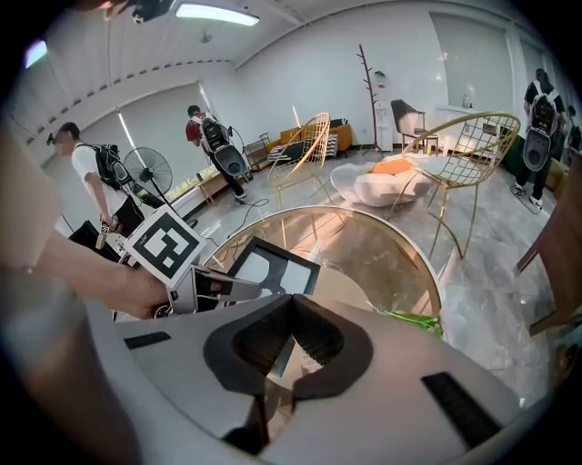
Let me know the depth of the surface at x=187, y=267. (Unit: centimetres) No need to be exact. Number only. 12
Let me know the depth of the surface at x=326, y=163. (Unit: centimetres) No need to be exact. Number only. 215
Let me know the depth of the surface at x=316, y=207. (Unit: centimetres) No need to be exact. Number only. 44
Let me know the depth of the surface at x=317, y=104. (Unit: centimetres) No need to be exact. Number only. 218
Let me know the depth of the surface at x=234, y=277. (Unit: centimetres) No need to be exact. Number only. 21
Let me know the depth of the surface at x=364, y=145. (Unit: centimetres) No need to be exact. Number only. 229
